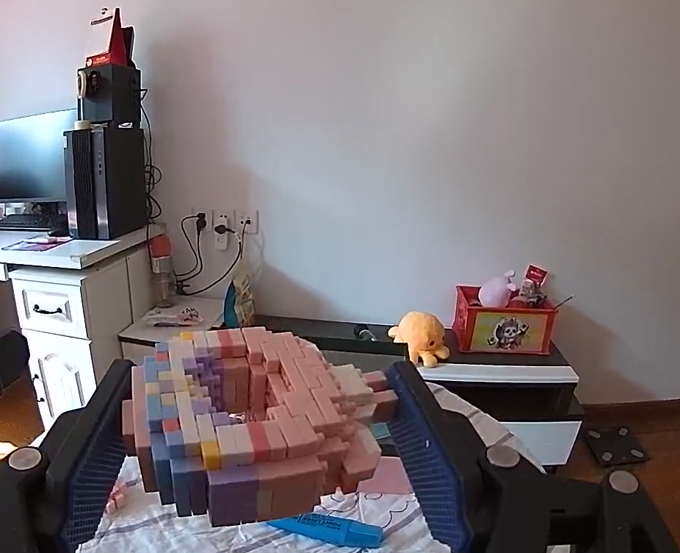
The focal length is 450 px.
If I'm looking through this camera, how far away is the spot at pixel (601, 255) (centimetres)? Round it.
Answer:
153 centimetres.
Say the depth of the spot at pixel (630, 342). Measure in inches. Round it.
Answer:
63 inches.
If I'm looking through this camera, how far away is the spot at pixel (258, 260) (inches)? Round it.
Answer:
64 inches.
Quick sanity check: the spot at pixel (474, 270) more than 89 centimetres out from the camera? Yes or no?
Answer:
Yes.
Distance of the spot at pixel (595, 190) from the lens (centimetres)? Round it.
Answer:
148 centimetres.
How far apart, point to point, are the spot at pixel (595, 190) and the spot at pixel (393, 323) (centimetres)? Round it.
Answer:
92 centimetres.
